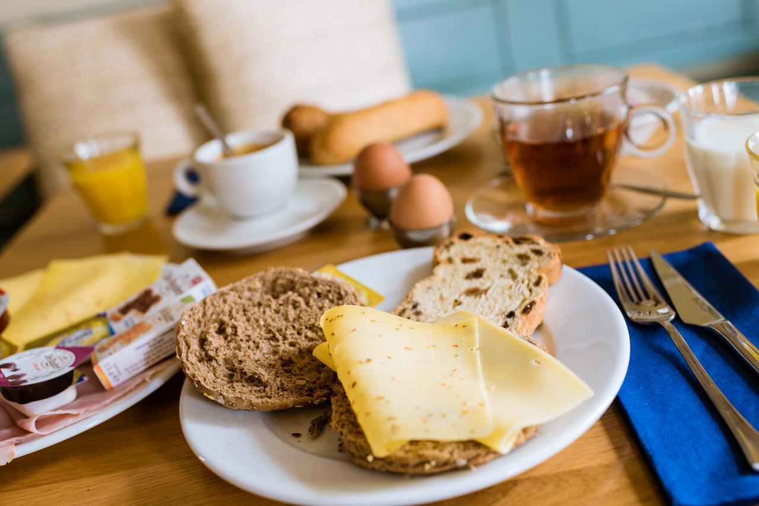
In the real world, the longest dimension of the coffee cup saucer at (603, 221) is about 5.4 inches.
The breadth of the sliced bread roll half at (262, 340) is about 4.2 inches.
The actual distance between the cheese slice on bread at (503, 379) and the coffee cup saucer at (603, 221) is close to 8.9 inches.
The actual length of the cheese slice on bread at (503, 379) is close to 5.3 inches.
